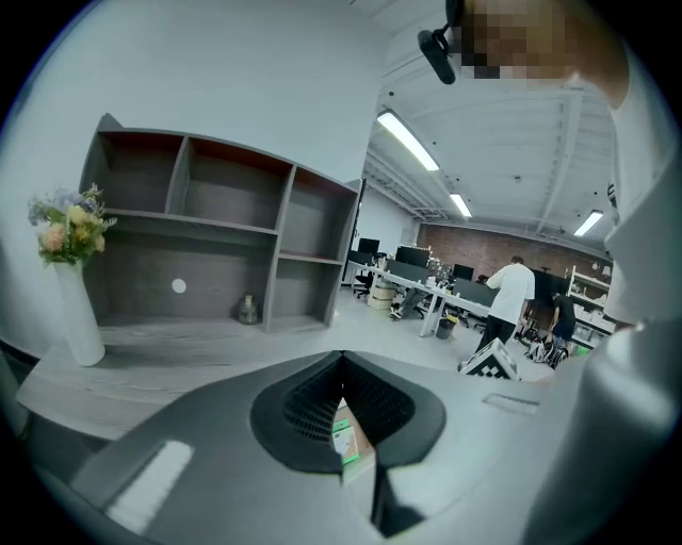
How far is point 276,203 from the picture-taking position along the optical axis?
0.511 m

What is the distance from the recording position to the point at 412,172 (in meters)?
2.639

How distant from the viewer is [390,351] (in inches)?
66.75

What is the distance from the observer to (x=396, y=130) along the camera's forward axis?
4.209 ft

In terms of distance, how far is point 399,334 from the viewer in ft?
6.988

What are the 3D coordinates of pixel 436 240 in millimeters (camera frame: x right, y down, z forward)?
(2995, -992, 4454)

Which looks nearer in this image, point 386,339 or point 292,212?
point 292,212

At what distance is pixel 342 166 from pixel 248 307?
667mm

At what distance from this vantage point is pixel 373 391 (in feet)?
0.245

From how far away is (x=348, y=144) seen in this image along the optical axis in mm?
597

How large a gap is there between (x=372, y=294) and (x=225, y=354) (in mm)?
2893

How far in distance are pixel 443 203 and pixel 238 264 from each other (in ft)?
14.972

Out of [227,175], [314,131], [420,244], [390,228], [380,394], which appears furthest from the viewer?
[420,244]

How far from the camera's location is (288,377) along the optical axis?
0.071 metres

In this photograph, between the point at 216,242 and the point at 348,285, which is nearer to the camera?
the point at 216,242

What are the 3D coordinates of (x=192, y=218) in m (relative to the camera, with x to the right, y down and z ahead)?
(-0.352, -0.129, 0.297)

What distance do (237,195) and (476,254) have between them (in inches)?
202.79

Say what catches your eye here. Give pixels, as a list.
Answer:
- box (343, 442)
